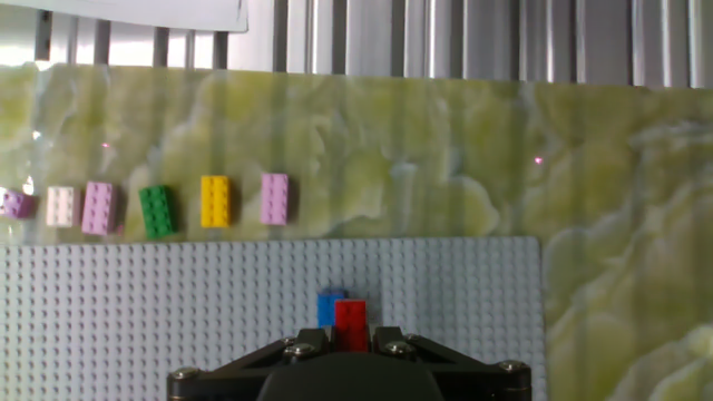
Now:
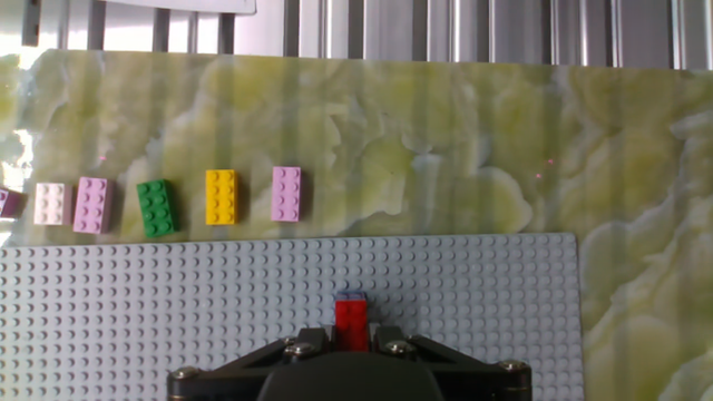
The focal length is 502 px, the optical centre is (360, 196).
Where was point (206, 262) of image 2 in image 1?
[202, 261]
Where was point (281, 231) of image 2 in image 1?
[270, 233]
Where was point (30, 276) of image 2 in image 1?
[43, 273]
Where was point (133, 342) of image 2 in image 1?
[136, 333]
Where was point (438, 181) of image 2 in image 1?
[414, 187]
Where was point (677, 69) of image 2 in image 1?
[636, 86]
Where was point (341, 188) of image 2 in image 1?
[325, 194]
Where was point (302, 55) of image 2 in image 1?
[290, 70]
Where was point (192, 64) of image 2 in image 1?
[189, 78]
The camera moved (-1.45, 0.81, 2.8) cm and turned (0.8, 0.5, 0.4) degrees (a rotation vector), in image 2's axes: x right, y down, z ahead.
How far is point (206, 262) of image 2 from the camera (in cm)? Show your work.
Match in image 1: (202, 261)
Lens distortion: small
Without the rotation = (202, 261) rotated by (-0.8, -0.5, -0.4) degrees = (197, 269)
Parallax in x = 197 - 206 = -9 px, too small to triangulate
Depth by eye: about 29.3 cm
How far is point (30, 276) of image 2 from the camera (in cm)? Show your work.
Match in image 1: (43, 273)
Lens distortion: small
Without the rotation = (43, 273) rotated by (-0.8, -0.5, -0.4) degrees = (37, 283)
Parallax in x = 37 - 30 = 7 px, too small to triangulate
Depth by eye: about 29.2 cm
